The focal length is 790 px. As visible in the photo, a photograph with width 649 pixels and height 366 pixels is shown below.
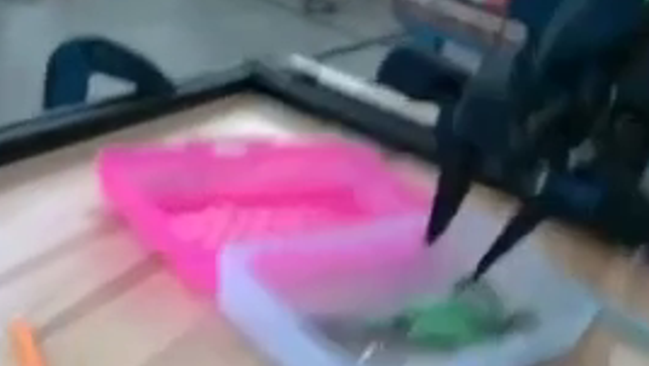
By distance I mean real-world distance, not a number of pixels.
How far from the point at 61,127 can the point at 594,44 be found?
39.3 centimetres

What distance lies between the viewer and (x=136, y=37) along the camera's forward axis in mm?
3793

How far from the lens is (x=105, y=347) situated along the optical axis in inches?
15.71

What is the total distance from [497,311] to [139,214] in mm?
232

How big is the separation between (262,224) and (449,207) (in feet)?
0.48

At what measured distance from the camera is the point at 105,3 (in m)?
4.19

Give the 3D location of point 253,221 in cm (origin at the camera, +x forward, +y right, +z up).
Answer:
(56.1, -4.7, -2.8)

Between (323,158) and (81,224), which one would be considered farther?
(323,158)

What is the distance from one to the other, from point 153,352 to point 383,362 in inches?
4.80

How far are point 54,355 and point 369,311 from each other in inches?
7.08

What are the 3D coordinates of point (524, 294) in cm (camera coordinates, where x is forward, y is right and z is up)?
(53.9, 14.1, -7.8)

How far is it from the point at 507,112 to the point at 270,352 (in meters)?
0.17

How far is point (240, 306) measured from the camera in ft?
1.40

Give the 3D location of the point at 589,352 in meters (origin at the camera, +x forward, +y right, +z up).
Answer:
(0.495, 0.176, -0.112)

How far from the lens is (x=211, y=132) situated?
70.1 centimetres

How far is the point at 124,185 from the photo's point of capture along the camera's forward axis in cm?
52.3

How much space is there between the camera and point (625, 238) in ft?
2.31

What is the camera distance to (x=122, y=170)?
53.6cm

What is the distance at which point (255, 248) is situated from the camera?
0.49 metres
